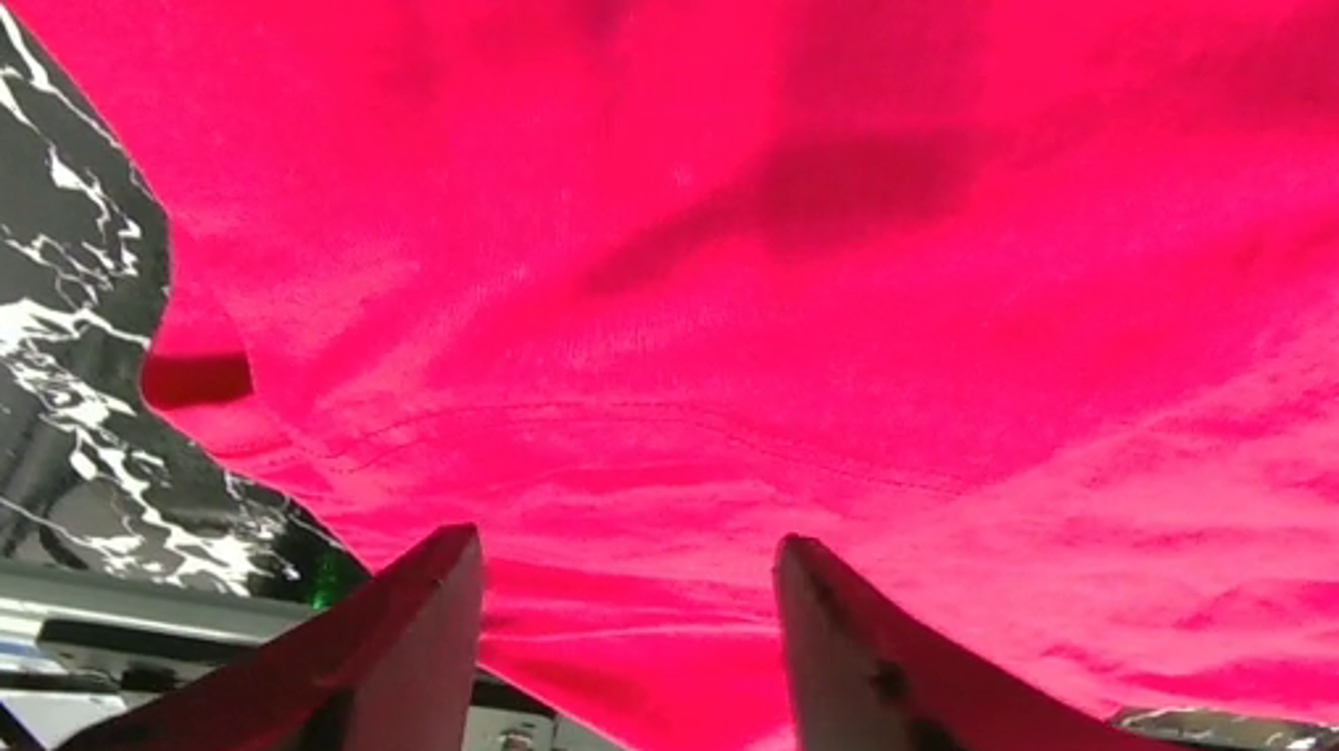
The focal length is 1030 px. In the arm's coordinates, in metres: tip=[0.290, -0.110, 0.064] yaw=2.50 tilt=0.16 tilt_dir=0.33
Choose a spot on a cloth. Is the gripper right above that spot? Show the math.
Cloth: pixel (939, 175)
Where the gripper would land: (655, 321)
Error right in the picture: about 0.039 m
Error up in the picture: about 0.035 m
Picture right, in the arm's axes = (cos(yaw), sin(yaw)) = (cos(2.50), sin(2.50)) = (-0.801, 0.598)
Picture up, in the arm's axes = (-sin(yaw), cos(yaw)) = (-0.598, -0.801)
Move = error right * picture right + error up * picture up = 0.039 * (-0.801, 0.598) + 0.035 * (-0.598, -0.801) = (-0.052, -0.005) m
Goal = tip + move = (0.290, -0.110) + (-0.052, -0.005) = (0.238, -0.115) m
Distance to move = sqrt((-0.052)^2 + (-0.005)^2) = 0.052 m
Lined up (within 0.02 m)? 0.052 >= 0.02, so no
